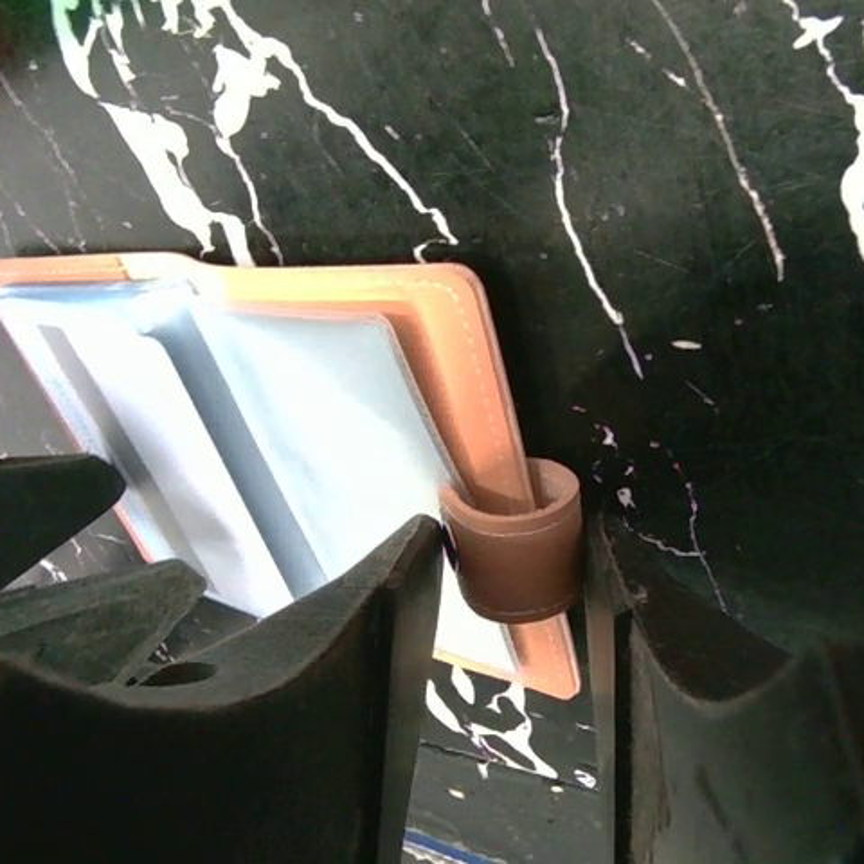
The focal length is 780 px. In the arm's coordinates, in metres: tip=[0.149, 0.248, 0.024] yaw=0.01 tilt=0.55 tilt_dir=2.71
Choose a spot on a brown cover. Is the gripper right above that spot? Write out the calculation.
Brown cover: at (512, 517)
Going straight down, the gripper lands at: (507, 532)
Gap right in the image ≈ 0.005 m
Gap up in the image ≈ 0.012 m
Image right, in the arm's axes = (cos(yaw), sin(yaw)) = (cos(0.01), sin(0.01)) = (1.000, 0.010)
Image up, in the arm's axes = (-sin(yaw), cos(yaw)) = (-0.010, 1.000)
Move = gap right × image right + gap up × image up = 0.005 × (1.000, 0.010) + 0.012 × (-0.010, 1.000) = (0.005, 0.012) m
Target = tip + move = (0.149, 0.248) + (0.005, 0.012) = (0.154, 0.260) m
Distance to move = √(0.005² + 0.012²) = 0.013 m
Lined up (within 0.02 m)? 0.013 < 0.02, so yes
